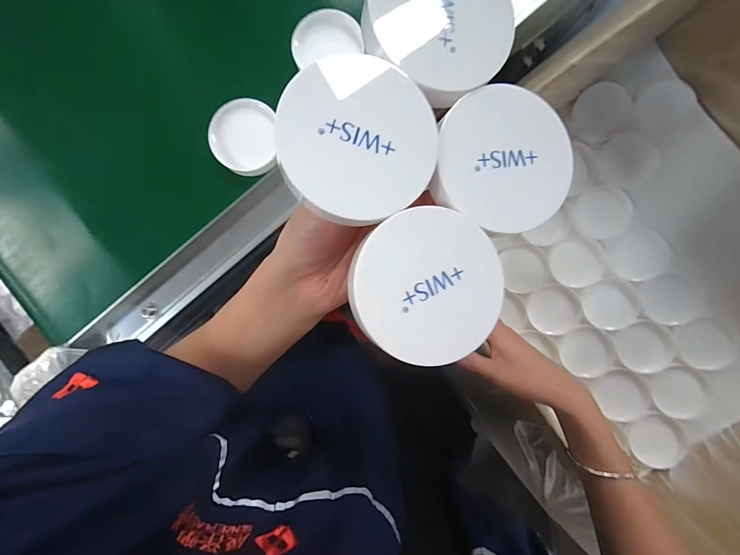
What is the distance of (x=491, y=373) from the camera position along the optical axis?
1.134 ft

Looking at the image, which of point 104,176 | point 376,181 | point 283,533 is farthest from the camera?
point 104,176

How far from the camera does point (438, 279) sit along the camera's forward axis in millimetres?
172

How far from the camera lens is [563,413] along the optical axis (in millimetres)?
338

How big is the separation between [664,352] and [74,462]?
0.67m

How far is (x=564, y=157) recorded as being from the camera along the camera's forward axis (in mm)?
188

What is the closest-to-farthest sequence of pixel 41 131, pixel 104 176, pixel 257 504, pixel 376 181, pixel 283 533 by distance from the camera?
pixel 376 181 → pixel 283 533 → pixel 257 504 → pixel 41 131 → pixel 104 176

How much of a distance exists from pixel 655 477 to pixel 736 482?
86mm

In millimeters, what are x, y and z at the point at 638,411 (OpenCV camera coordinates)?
(398, 199, 519)

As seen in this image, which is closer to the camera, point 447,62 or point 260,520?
point 447,62

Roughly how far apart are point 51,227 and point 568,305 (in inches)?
27.00

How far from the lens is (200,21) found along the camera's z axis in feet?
1.88

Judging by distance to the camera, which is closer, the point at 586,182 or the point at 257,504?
the point at 257,504

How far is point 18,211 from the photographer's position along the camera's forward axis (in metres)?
0.41

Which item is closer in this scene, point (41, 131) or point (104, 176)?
point (41, 131)

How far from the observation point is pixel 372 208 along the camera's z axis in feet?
0.54

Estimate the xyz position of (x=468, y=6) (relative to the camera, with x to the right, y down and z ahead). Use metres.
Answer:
(0.050, -0.136, 0.176)

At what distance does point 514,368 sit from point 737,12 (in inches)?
18.41

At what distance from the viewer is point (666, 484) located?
47.5 cm

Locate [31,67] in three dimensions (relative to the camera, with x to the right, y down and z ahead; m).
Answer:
(-0.430, -0.267, 0.444)

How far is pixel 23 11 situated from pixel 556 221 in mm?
767

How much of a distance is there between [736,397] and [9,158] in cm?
101.0

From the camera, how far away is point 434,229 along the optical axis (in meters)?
0.17
